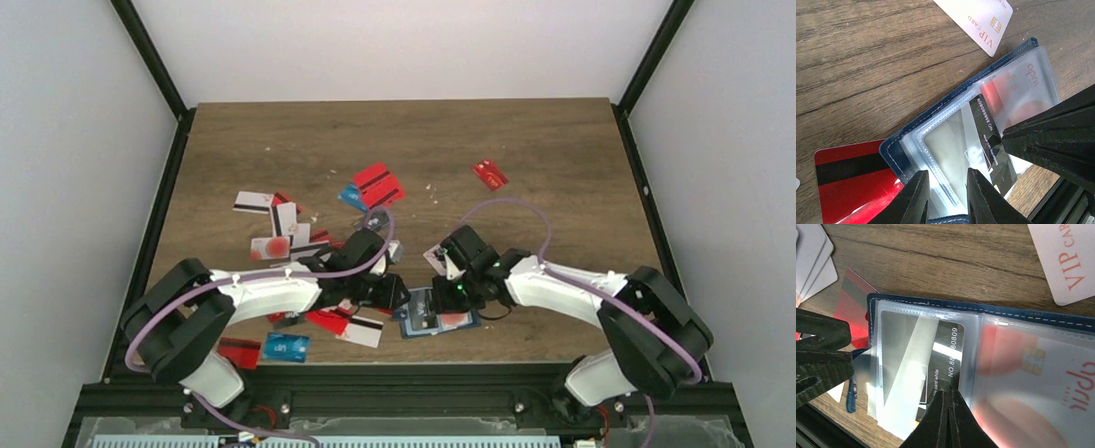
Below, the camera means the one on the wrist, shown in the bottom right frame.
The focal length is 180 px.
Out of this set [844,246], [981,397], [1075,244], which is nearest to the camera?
[1075,244]

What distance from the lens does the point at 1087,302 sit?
0.253ft

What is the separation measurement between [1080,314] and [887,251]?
11.2 centimetres

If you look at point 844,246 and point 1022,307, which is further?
point 844,246

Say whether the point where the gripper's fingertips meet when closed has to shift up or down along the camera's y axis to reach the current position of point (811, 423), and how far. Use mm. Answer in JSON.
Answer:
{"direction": "down", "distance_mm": 73}

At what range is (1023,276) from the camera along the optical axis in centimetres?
8.6

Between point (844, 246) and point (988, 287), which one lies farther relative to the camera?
point (844, 246)

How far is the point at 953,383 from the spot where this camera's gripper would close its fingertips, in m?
0.010

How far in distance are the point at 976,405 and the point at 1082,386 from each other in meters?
0.050

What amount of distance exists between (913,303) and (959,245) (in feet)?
0.134

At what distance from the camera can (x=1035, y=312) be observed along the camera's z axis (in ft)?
0.259

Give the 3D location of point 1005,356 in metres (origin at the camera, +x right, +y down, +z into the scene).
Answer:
(0.028, 0.010, 0.084)

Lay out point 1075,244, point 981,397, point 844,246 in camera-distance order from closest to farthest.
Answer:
1. point 1075,244
2. point 981,397
3. point 844,246

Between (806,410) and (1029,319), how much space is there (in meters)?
0.276

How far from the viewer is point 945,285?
10.4 cm

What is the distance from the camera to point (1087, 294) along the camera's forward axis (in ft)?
0.250

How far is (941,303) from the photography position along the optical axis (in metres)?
0.101

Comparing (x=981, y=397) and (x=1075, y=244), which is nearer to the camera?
(x=1075, y=244)

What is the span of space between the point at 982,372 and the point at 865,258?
0.108 meters

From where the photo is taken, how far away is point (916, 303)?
107 millimetres

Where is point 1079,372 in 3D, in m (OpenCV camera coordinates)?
(0.052, 0.014, 0.069)

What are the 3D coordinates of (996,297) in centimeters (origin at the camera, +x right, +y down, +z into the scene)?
(2.7, -2.0, 9.3)

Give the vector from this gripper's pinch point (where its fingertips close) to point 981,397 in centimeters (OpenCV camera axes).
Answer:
(1.8, -0.2, 0.0)

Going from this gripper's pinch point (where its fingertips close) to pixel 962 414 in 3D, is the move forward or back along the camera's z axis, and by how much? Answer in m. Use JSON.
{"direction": "back", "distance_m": 0.028}

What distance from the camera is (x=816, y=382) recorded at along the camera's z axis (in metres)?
0.085

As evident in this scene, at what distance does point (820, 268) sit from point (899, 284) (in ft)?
0.261

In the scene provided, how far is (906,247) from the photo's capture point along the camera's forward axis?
0.109m
